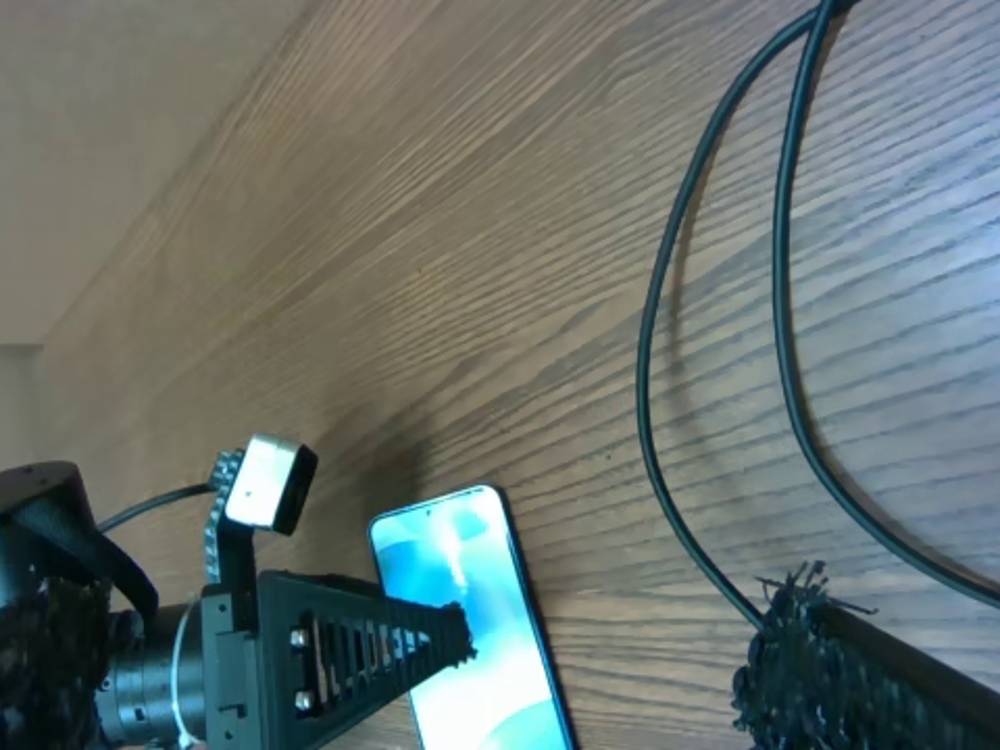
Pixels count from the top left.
**Please report the distance between the fingertips and the phone seen at 488,705. Tell me briefly.**
27.3cm.

